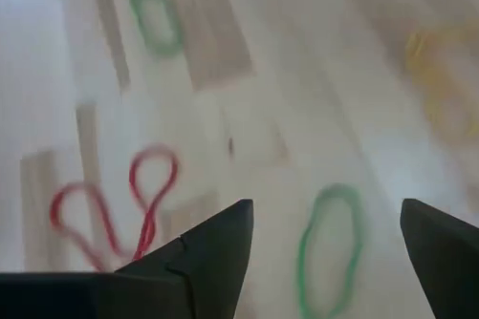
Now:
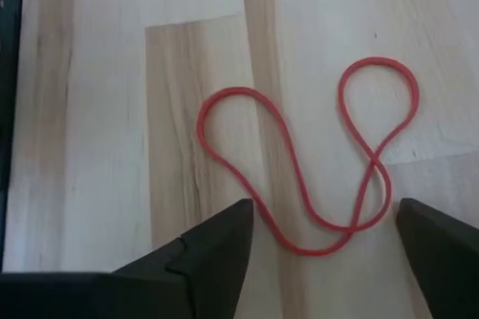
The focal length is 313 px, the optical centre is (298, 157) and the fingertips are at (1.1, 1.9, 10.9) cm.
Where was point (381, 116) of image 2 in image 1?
[155, 183]
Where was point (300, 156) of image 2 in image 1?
[110, 217]
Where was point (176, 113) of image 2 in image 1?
[40, 215]
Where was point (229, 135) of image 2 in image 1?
[70, 213]
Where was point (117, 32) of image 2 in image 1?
[3, 166]
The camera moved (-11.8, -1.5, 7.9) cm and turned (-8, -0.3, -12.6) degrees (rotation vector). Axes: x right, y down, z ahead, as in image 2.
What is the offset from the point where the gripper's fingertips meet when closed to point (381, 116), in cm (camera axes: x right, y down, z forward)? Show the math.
Same point in image 1: (155, 183)
Lens distortion: small
With the camera's turn undone = (155, 183) rotated by (8, 0.3, 12.6) degrees = (159, 108)
Parallax in x = 159 - 381 = -222 px
Pixels from centre = 159 - 298 = -139 px
Depth = (focal length · move right - pixels from centre · move ahead) / parallax = (313 · (-11.8) - (-139) · 7.9) / (-222) = (-3693.4 - (-1098.1)) / (-222) = -2595.3 / (-222) = 11.7 cm
Right of the camera = (x - centre x) · depth / focal length = (381 - 298) · 11.7 / 313 = 3.1 cm
Down from the camera = (y - centre y) · depth / focal length = (116 - 157) · 11.7 / 313 = -1.5 cm
From the fingertips = (right, down, depth) - fingertips = (3.1, -1.5, 11.7) - (1.1, 1.9, 10.9) = (2.0, -3.4, 0.8) cm
Would the fingertips close on that exact spot? no
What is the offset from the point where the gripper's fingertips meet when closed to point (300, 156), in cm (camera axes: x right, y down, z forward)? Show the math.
Same point in image 1: (110, 217)
Lens distortion: small
With the camera's turn undone = (110, 217) rotated by (8, 0.3, 12.6) degrees = (110, 131)
Parallax in x = 110 - 300 = -190 px
Pixels from centre = 110 - 298 = -188 px
Depth = (focal length · move right - pixels from centre · move ahead) / parallax = (313 · (-11.8) - (-188) · 7.9) / (-190) = (-3693.4 - (-1485.2)) / (-190) = -2208.2 / (-190) = 11.6 cm
Right of the camera = (x - centre x) · depth / focal length = (300 - 298) · 11.6 / 313 = 0.1 cm
Down from the camera = (y - centre y) · depth / focal length = (156 - 157) · 11.6 / 313 = 0.0 cm
From the fingertips = (right, down, depth) - fingertips = (0.1, 0.0, 11.6) - (1.1, 1.9, 10.9) = (-1.0, -1.9, 0.7) cm
Would the fingertips close on that exact spot? maybe
